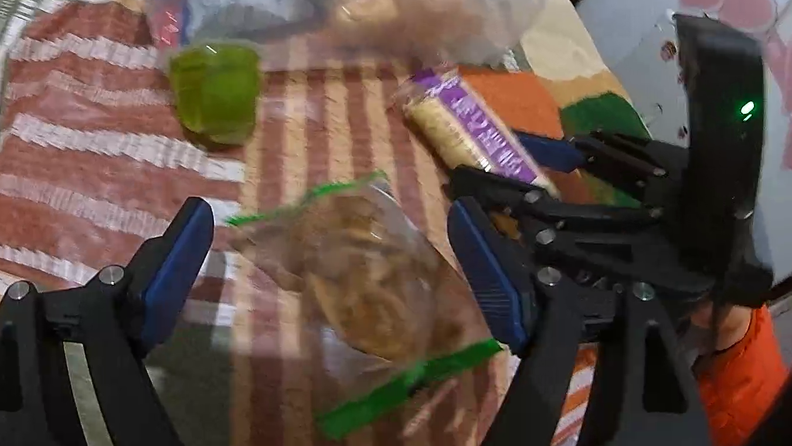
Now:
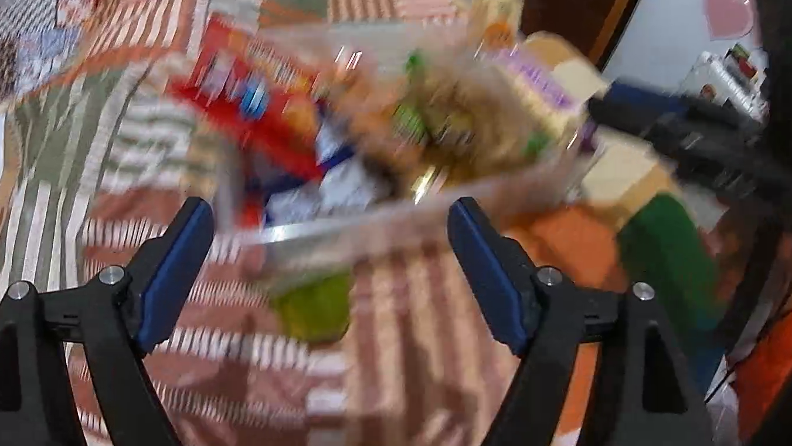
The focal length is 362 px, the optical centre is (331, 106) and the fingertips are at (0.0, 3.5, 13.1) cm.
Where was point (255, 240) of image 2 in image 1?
out of view
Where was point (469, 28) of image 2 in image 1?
out of view
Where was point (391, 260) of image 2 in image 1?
[309, 76]
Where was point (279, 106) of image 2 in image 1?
out of view
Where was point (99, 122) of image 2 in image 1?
out of view
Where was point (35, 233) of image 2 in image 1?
out of view
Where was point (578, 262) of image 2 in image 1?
[518, 121]
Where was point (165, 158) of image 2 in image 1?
out of view
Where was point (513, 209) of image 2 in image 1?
[450, 46]
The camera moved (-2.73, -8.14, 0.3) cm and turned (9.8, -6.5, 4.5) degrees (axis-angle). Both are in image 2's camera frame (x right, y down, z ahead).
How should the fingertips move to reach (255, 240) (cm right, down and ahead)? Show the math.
Match in image 1: out of view, so can't triangulate
Depth ≈ 15.6 cm
Right of the camera ≈ -3.5 cm
Down from the camera ≈ 6.2 cm
From the fingertips = (right, down, depth) - fingertips = (-3.5, 6.2, 15.6) - (0.0, 3.5, 13.1) = (-3.5, 2.7, 2.5) cm
Between the fingers? no
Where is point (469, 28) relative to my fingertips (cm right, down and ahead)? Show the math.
Match in image 1: out of view, so can't triangulate
Depth ≈ 29.7 cm
Right of the camera ≈ 12.2 cm
Down from the camera ≈ -6.9 cm
From the fingertips = (right, down, depth) - fingertips = (12.2, -6.9, 29.7) - (0.0, 3.5, 13.1) = (12.2, -10.4, 16.6) cm
Between the fingers? no
